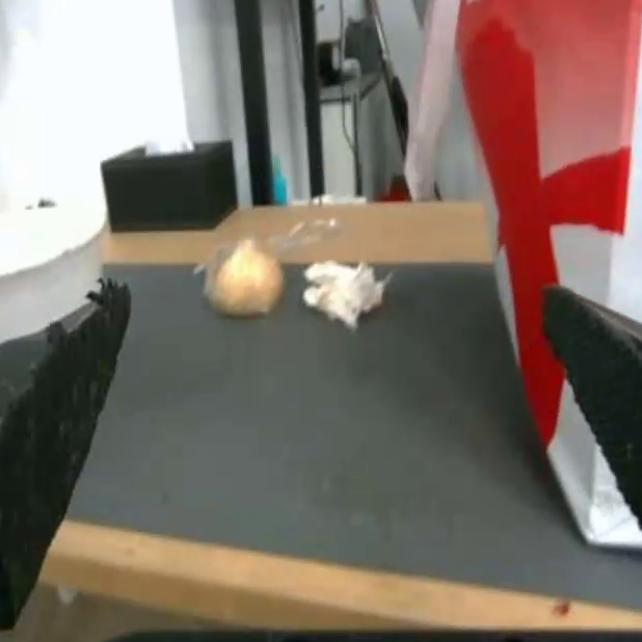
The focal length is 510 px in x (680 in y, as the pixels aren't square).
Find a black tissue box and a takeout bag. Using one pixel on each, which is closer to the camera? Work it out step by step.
Black tissue box: pixel (165, 190), depth ≈ 84.5 cm
Takeout bag: pixel (626, 63), depth ≈ 23.0 cm
Compare the depths: 23.0 < 84.5
Answer: takeout bag
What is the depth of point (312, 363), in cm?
46.5
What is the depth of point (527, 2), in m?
0.268
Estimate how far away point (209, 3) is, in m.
1.011
